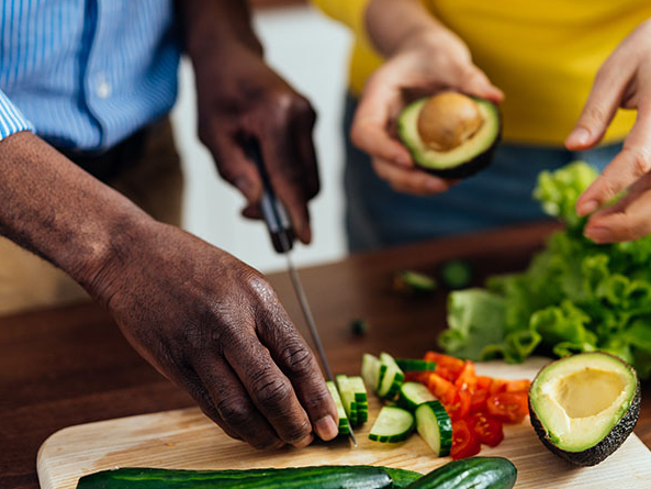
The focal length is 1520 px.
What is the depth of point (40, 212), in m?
0.929
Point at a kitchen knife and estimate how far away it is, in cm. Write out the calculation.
Position in the image: (284, 247)
Opposite edges: (249, 142), (352, 445)
Span in the image = √((352 − 249)² + (445 − 142)²) = 320 px
Real span ≈ 23.4 cm
Depth = focal length × real span ÷ span in the image = 1520 × 23.4 ÷ 320 = 111.2 cm
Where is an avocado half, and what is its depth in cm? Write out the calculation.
Position in the image: (584, 406)
Opposite edges: (545, 445), (626, 364)
Span in the image = √((626 − 545)² + (445 − 364)²) = 115 px
Real span ≈ 7.1 cm
Depth = focal length × real span ÷ span in the image = 1520 × 7.1 ÷ 115 = 93.8 cm
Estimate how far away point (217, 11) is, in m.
1.219
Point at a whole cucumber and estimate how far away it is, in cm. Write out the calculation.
Position in the image: (193, 479)
Opposite edges: (78, 486), (417, 473)
Span in the image = √((417 − 78)² + (486 − 473)²) = 339 px
Real span ≈ 20.5 cm
Depth = focal length × real span ÷ span in the image = 1520 × 20.5 ÷ 339 = 91.9 cm
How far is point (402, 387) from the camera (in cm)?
101.1
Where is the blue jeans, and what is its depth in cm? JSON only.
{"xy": [515, 168], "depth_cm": 129.1}
